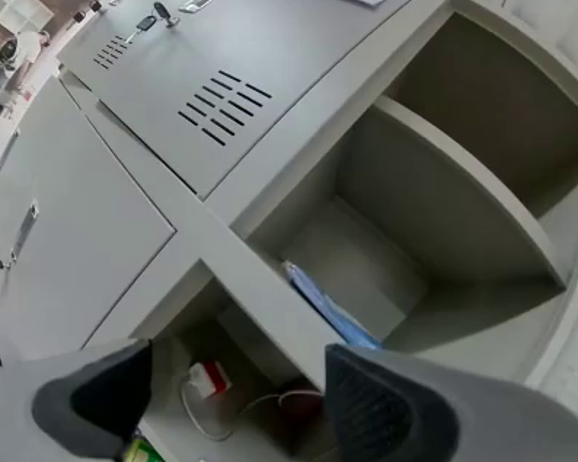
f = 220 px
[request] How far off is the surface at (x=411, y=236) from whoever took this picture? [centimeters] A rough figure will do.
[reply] 44 centimeters or so.
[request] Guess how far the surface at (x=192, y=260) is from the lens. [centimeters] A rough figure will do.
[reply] Maybe 15 centimeters.
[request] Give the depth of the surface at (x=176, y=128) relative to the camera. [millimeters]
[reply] Estimated at 169 millimeters.
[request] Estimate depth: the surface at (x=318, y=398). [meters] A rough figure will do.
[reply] About 0.41 meters.
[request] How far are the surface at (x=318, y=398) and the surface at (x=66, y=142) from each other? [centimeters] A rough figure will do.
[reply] 66 centimeters
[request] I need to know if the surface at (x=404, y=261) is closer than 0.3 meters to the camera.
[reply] No.
